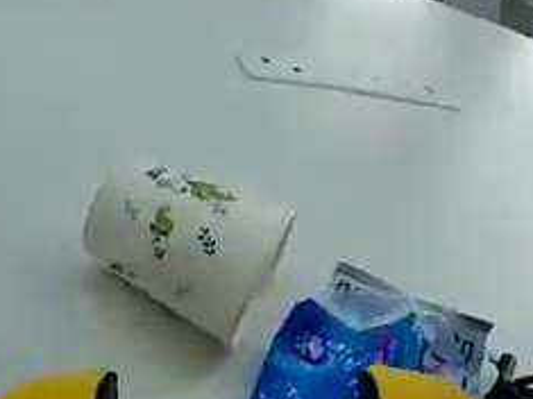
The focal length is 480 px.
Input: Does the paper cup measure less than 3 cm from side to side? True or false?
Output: false
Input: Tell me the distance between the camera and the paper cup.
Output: roughly 19.3 cm
